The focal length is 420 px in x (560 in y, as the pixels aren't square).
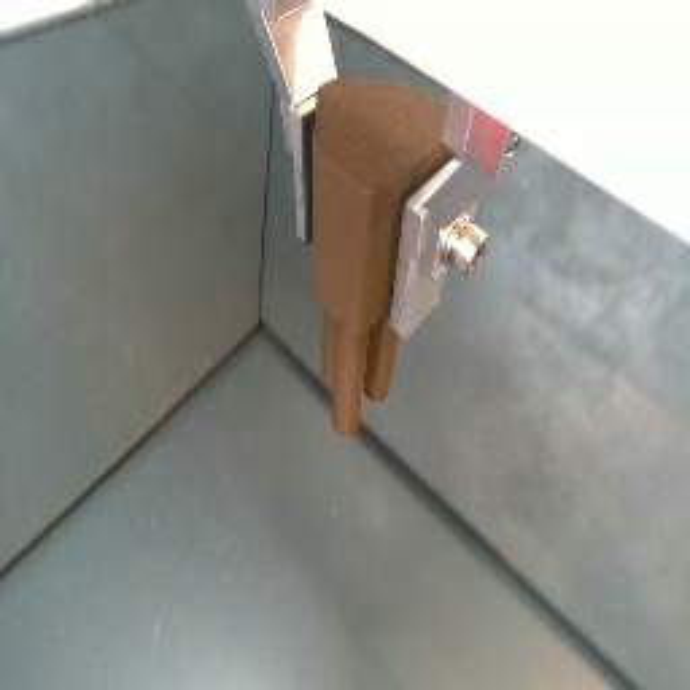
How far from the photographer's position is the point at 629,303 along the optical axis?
268 millimetres

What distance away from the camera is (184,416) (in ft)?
1.089

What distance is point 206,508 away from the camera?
0.299 metres

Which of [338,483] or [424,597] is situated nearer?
[424,597]

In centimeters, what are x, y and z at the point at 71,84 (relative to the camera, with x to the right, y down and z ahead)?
(-17.8, -13.3, 28.1)

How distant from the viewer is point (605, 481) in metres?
0.269

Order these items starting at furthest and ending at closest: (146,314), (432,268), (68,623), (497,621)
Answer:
1. (146,314)
2. (497,621)
3. (68,623)
4. (432,268)

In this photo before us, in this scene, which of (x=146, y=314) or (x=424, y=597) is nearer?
(x=424, y=597)

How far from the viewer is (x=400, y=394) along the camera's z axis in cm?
32.3

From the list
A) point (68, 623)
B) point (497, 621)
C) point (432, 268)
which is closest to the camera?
point (432, 268)

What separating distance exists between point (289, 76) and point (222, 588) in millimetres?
240

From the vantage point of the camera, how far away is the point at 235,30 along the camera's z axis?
13.96 inches

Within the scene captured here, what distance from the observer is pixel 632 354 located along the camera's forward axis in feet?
0.873

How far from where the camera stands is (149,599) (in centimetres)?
26.7

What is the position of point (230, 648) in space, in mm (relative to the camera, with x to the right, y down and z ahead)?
(-65, 139, 258)

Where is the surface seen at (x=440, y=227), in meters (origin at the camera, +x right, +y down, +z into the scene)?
(0.030, -0.026, 0.124)

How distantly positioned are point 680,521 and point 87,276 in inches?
15.67

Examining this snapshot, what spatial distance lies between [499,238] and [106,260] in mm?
278

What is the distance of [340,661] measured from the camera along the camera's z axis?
0.261 m

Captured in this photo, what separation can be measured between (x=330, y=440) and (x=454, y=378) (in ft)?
0.335

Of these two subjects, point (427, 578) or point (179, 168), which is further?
point (179, 168)

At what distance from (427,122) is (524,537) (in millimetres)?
236

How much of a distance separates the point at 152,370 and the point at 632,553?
0.339 metres
